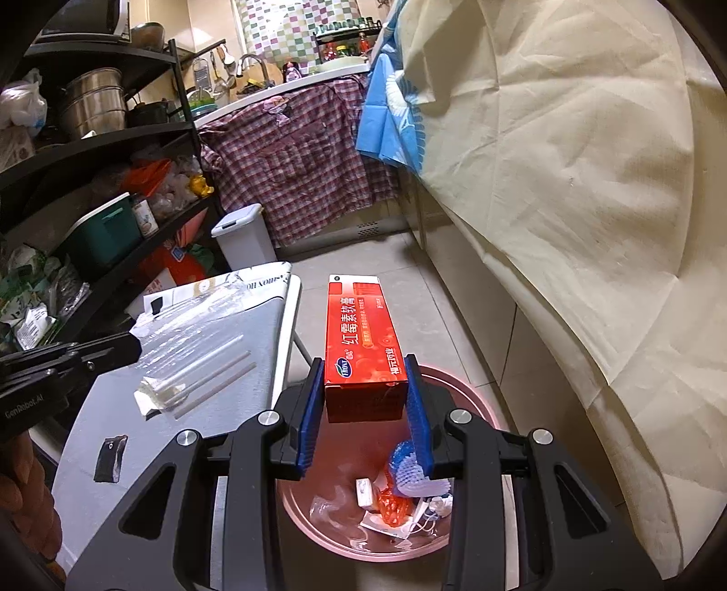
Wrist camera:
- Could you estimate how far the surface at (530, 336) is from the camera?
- 0.313 m.
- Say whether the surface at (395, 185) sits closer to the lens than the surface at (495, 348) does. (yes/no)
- No.
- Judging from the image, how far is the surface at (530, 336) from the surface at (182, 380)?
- 0.504 m.
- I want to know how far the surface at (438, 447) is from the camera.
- 0.069 m.
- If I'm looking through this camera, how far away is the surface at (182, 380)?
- 0.354 m.
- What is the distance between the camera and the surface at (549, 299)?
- 0.163 m.
